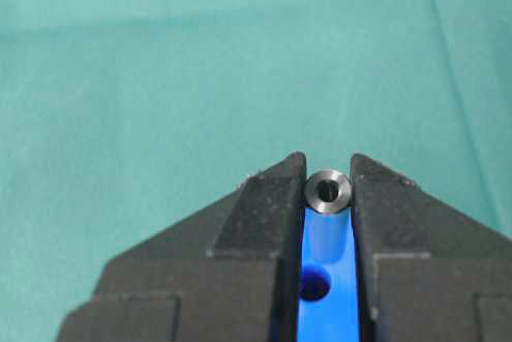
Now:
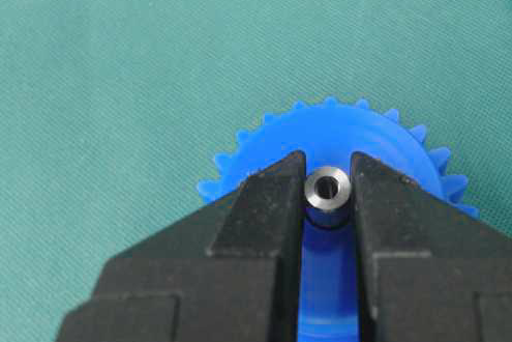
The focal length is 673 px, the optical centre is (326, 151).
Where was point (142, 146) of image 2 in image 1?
[166, 221]
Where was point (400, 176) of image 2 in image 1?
on the gripper
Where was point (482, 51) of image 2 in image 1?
[435, 151]
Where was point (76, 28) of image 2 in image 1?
[113, 121]
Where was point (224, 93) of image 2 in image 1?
[232, 180]
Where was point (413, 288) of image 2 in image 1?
on the gripper
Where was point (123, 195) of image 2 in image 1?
hidden
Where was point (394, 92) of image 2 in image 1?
hidden
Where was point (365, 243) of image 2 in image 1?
on the gripper
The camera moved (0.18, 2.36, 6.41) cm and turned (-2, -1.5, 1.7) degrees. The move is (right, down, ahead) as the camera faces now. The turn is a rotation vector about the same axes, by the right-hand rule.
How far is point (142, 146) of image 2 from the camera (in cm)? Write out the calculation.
In image 1: (166, 221)
Lens distortion: small
Without the rotation = (166, 221) rotated by (2, 1.5, -1.7) degrees = (187, 201)
Parallax in y = 201 - 146 = 55 px
Pixels from centre = 201 - 151 = 50 px
Depth = (focal length * move down - pixels from centre * move ahead) / parallax = (673 * 2.36 - 50 * 6.41) / 55 = (1588.28 - 320.5) / 55 = 1267.78 / 55 = 23.1 cm
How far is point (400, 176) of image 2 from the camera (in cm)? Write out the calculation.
In image 1: it moves with the camera, so can't triangulate
Depth by eye: about 13.5 cm
